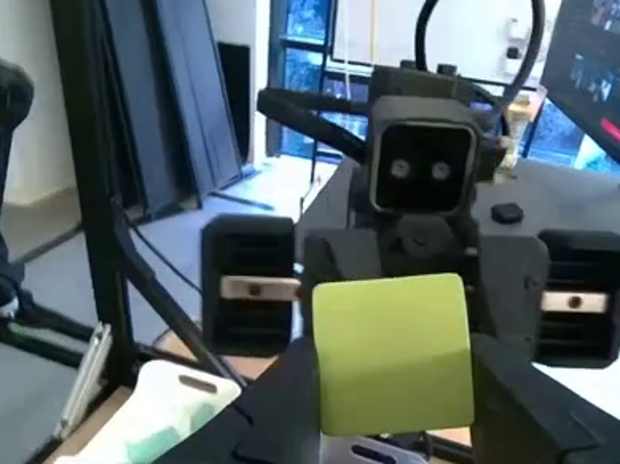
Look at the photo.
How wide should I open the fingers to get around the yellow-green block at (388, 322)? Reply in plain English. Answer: The yellow-green block at (388, 322) has a width of 3 centimetres.
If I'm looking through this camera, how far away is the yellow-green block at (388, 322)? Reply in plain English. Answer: The z-distance from the camera to the yellow-green block at (388, 322) is 10 centimetres.
